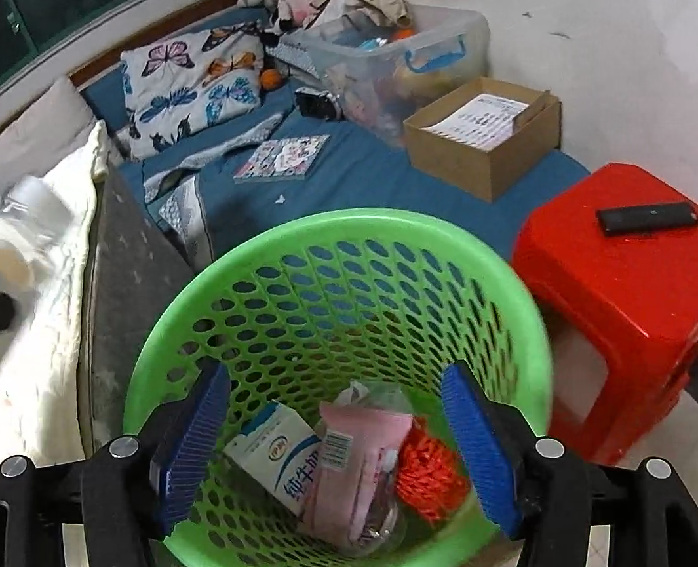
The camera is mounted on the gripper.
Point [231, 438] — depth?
~32 cm
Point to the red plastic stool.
[627, 300]
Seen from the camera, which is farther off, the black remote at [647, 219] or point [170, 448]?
The black remote at [647, 219]
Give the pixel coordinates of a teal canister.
Teal canister not visible
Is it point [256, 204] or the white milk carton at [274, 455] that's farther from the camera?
Point [256, 204]
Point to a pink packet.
[355, 468]
